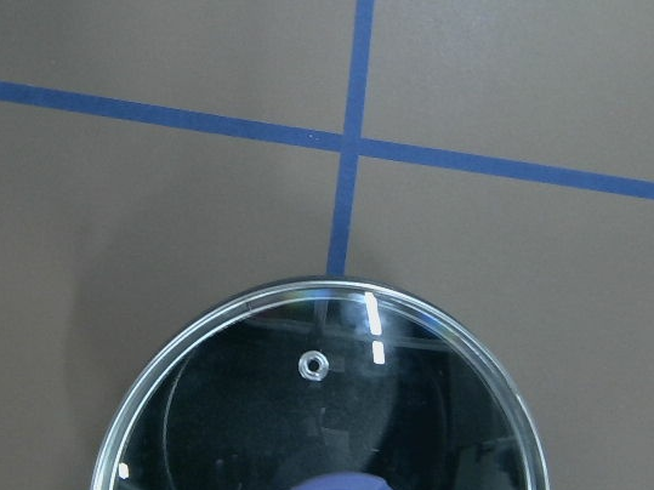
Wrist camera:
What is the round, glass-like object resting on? A grey surface with blue lines
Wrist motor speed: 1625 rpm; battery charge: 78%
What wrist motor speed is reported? 1625 rpm
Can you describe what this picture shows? A dark, shiny round object with a clear rim and a small ring near its middle sits on a grey surface marked with crossing blue lines.
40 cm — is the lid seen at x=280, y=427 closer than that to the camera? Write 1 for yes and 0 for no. 1
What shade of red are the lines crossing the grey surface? They're blue, not red
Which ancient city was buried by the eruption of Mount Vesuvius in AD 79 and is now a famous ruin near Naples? Pompeii
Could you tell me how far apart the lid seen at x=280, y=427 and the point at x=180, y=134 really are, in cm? ~16.0 cm
